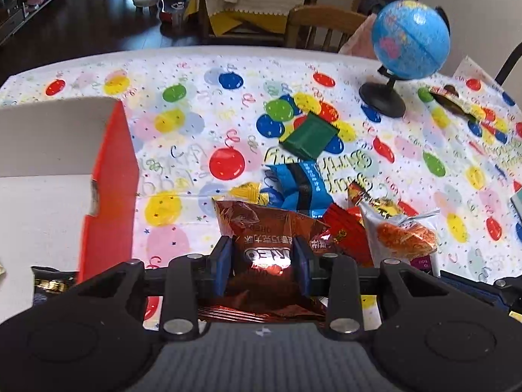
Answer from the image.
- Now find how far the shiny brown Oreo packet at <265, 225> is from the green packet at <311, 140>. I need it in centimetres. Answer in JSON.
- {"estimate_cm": 24.3}
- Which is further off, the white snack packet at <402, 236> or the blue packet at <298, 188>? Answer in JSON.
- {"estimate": "blue packet"}
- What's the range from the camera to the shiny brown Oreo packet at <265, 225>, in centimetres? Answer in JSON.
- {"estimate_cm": 15.5}
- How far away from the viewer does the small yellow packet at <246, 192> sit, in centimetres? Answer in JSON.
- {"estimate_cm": 27.3}
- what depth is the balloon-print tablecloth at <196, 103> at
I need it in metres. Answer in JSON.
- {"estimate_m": 0.402}
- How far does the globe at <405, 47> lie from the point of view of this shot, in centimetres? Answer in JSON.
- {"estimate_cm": 35.3}
